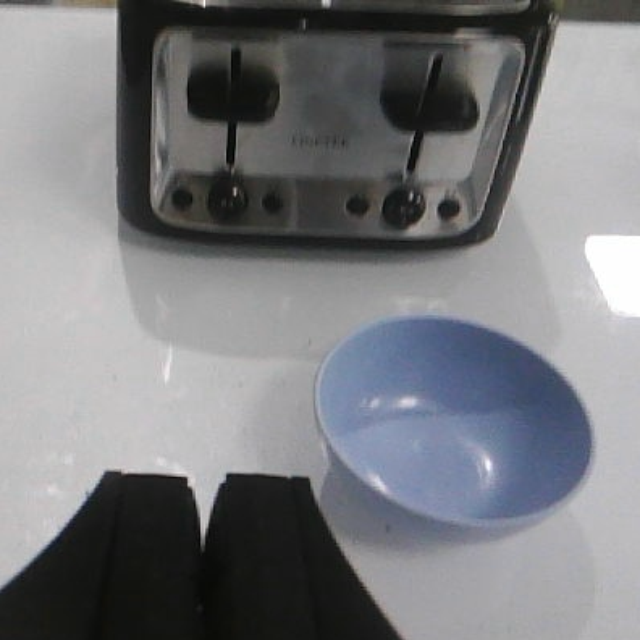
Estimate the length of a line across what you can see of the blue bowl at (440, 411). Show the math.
Physical span ≈ 13.3 cm
Edges: (320, 368), (584, 474)
Apparent span = √((584 − 320)² + (474 − 368)²) = 284 px
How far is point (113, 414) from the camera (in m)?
0.45
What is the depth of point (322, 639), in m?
0.08
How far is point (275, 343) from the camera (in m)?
0.50
